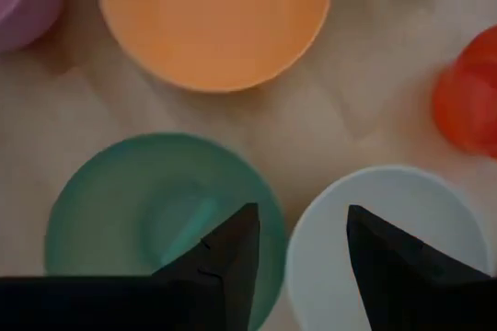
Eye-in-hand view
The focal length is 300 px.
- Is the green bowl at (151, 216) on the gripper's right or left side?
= left
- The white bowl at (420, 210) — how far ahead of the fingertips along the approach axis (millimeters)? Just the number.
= 136
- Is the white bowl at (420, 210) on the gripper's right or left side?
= right
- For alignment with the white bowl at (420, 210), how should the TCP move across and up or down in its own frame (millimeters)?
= right: 119 and down: 71
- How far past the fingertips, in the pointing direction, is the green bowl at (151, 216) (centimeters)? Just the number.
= 13.0
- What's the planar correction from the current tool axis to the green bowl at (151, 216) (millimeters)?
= left: 115 and down: 75
